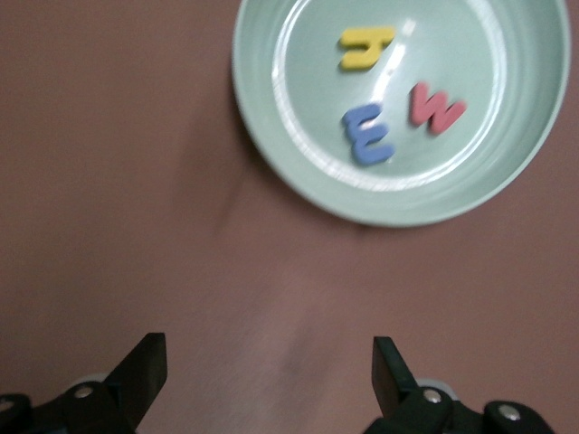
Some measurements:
Find the distance between point column 204, row 283 and the camera. Tell me briefly.
Somewhere near 24.2 cm.

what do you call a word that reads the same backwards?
A palindrome

Guess how far the green plate located at column 270, row 145 is from the lens. Tell me briefly.
The depth is 21.3 cm.

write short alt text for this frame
A robot gripper faces a pale green plate holding three colorful letters on a brown surface.

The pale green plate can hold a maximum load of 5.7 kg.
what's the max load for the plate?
5.7 kg

How far does the camera sit from point column 487, row 214? Tell me briefly.
Around 24.2 cm.

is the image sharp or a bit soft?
A bit soft and grainy

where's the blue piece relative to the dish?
The blue piece is on the pale green dish.

Check whether the distance from the camera to point column 270, row 174 exceeds 14 cm. Return a boolean.
true

